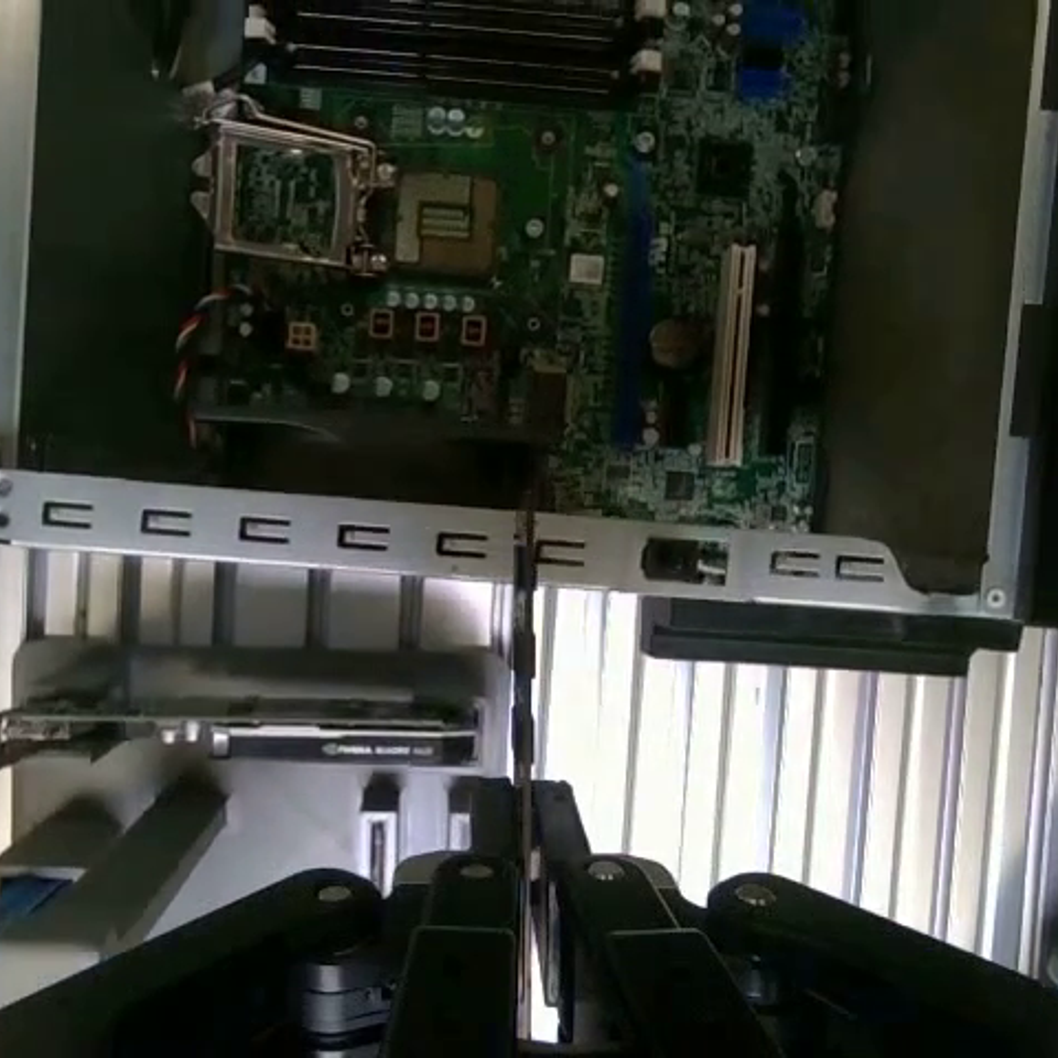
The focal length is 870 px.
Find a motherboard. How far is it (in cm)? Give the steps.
Position in the image: (556, 243)
Opposite edges: (202, 212), (834, 268)
Apparent size = sqrt((834 - 202)^2 + (268 - 212)^2) = 634 px
Actual size: about 24.9 cm
Distance = focal length * actual size / apparent size = 870 * 24.9 / 634 = 34.2 cm
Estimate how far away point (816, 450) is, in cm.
35.5
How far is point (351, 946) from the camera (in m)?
0.108
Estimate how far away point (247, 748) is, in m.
0.288
